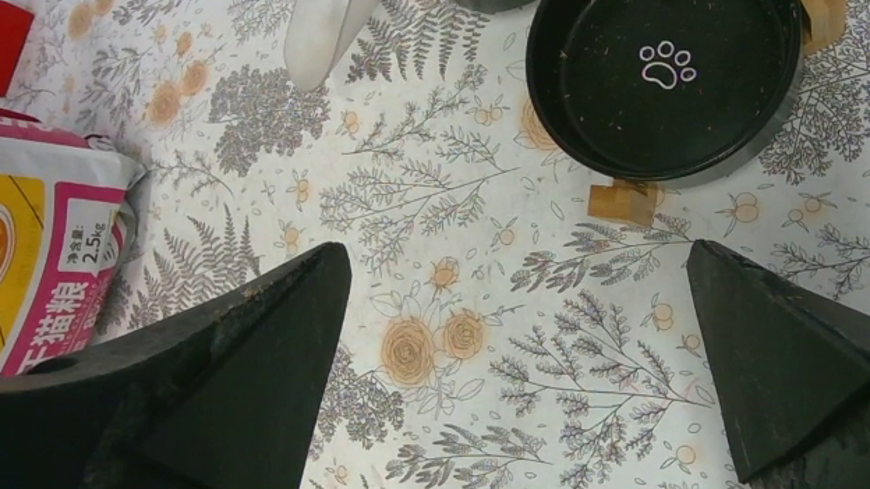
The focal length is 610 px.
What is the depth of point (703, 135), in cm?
29.0
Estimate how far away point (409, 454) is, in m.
0.364
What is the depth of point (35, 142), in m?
0.430
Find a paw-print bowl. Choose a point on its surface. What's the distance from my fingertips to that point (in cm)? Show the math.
Where the fingertips would meet: pixel (518, 252), depth ≈ 14.9 cm
Paw-print bowl: pixel (669, 21), depth ≈ 30.6 cm
Forward = object depth − fingertip depth = 30.6 − 14.9 = 15.7 cm
Right of the fingertips ≈ 7.6 cm
Down from the fingertips ≈ -9.8 cm
Straight-line distance = √(forward² + right² + down²) = √(15.7² + 7.6² + (-9.8)²) = 20.0 cm
